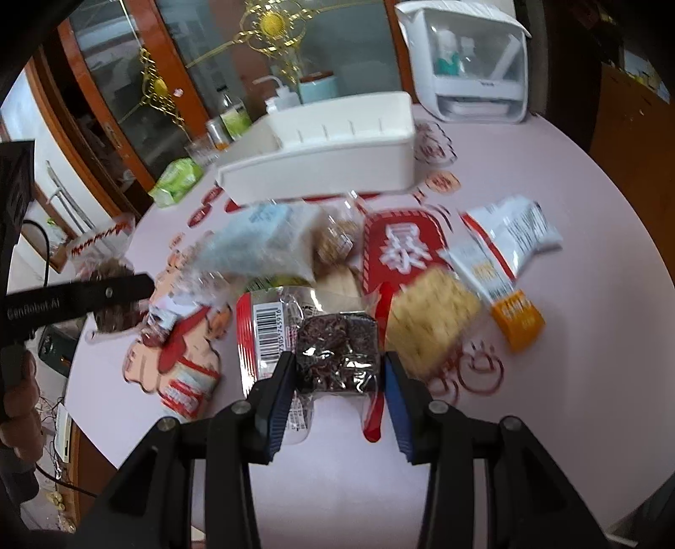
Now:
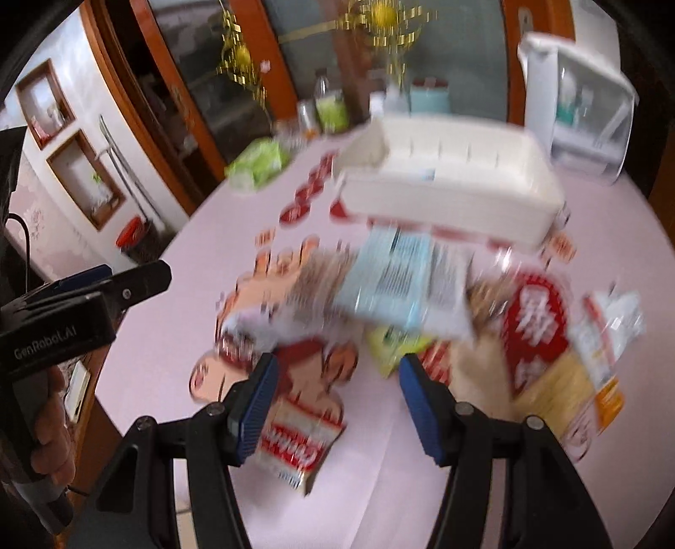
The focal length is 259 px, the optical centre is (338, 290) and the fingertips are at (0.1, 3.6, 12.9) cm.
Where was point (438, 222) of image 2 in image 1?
[311, 191]
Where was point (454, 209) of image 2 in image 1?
[317, 172]
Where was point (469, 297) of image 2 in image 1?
[315, 238]
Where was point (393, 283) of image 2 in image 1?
[243, 241]
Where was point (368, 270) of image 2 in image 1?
[228, 236]
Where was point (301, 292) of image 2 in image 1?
[187, 270]
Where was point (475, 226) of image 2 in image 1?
[340, 183]
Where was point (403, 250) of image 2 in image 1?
[262, 216]
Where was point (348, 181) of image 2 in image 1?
[225, 174]
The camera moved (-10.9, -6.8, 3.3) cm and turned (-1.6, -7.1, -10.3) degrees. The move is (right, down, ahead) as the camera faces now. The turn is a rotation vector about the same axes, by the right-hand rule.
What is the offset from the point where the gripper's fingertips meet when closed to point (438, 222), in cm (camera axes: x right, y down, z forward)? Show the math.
In image 1: (311, 191)
Lens distortion: too large to triangulate
Depth by eye ≈ 31.7 cm
Right of the camera ≈ 13.3 cm
Down from the camera ≈ -9.1 cm
Offset = (right, down, depth) − fingertips = (13.3, -9.1, 31.7) − (0.1, 3.6, 12.9) = (13.2, -12.7, 18.8) cm
Would closing now pinch that exact spot? no
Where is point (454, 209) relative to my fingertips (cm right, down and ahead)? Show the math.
In image 1: (317, 172)
Lens distortion: too large to triangulate
Depth by eye ≈ 28.6 cm
Right of the camera ≈ 14.3 cm
Down from the camera ≈ -10.1 cm
Offset = (right, down, depth) − fingertips = (14.3, -10.1, 28.6) − (0.1, 3.6, 12.9) = (14.2, -13.7, 15.7) cm
Would closing now pinch that exact spot? no
